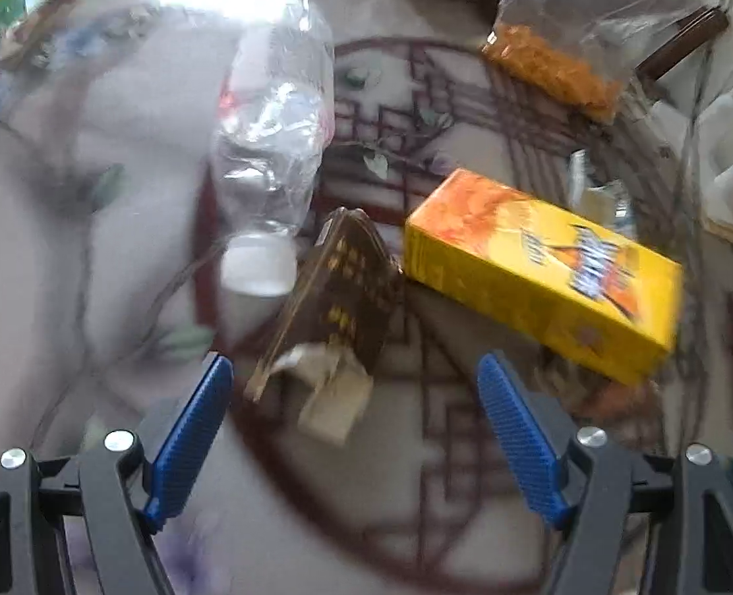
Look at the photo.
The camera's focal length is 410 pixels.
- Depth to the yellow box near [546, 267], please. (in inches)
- 6.3 inches.
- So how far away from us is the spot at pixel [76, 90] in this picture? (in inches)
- 7.3 inches.
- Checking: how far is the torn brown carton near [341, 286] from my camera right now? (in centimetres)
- 16.0 centimetres.
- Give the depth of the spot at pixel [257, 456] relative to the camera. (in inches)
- 6.2 inches.
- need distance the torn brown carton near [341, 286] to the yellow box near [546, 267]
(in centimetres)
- 8.7 centimetres.
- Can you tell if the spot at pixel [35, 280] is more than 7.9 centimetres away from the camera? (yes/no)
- Yes.
